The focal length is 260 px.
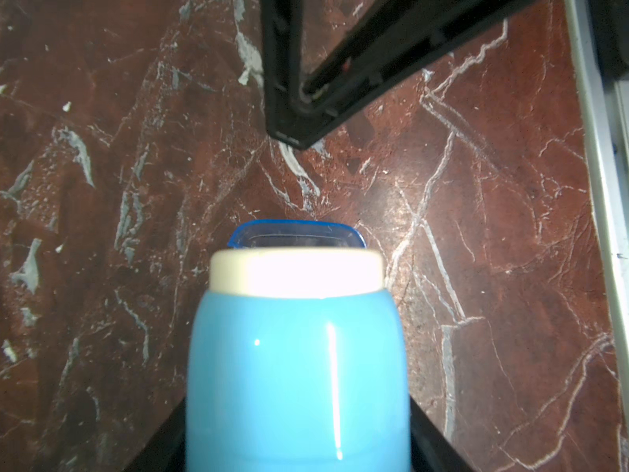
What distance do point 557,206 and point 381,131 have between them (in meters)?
0.105

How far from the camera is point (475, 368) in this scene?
14.2cm

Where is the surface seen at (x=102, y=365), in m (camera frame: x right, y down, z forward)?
(-0.106, 0.060, 0.124)

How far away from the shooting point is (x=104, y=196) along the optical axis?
0.134m

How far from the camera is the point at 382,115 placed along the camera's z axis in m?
0.155

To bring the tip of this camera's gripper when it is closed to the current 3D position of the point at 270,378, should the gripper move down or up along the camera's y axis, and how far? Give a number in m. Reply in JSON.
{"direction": "up", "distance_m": 0.024}

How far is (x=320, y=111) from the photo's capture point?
76 millimetres

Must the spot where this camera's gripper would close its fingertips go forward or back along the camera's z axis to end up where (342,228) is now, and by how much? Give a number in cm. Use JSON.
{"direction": "forward", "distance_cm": 4.8}

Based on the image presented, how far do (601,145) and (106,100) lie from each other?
0.284 metres

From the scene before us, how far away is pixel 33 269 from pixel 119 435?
90 millimetres

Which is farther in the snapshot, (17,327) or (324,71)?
(17,327)

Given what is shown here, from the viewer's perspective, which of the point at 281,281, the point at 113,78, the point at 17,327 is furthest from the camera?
the point at 113,78

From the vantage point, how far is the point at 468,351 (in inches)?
5.61

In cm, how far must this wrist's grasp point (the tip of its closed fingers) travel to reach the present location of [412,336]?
7.3

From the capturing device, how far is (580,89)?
0.168 metres

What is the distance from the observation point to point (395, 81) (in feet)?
0.219

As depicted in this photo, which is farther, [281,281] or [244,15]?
[244,15]

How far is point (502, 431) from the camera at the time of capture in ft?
0.456

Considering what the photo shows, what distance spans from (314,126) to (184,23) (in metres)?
0.137

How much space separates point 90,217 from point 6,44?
11.2 cm

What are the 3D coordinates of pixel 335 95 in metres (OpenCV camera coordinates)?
(0.005, -0.035, 0.071)

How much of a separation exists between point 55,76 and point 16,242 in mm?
90

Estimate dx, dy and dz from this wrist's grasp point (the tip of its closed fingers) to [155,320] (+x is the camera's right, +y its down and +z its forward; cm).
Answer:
(-7.5, -0.9, 3.4)

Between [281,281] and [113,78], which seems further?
[113,78]

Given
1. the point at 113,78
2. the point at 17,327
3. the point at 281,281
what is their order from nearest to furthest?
the point at 281,281 → the point at 17,327 → the point at 113,78

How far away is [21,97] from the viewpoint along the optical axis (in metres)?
0.137

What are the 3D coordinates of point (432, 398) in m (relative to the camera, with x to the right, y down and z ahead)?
(0.058, 0.076, 0.138)
